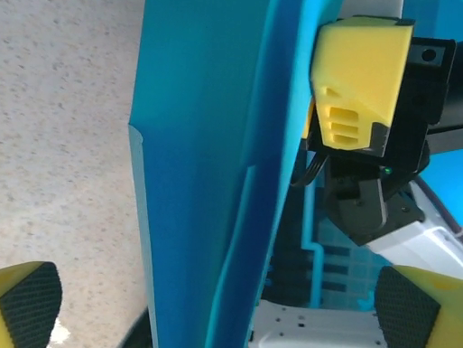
How far am I from the paper plane located at x=212, y=115, measured at the fingertips in centimetres? Answer in JSON.
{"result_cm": 4.3}
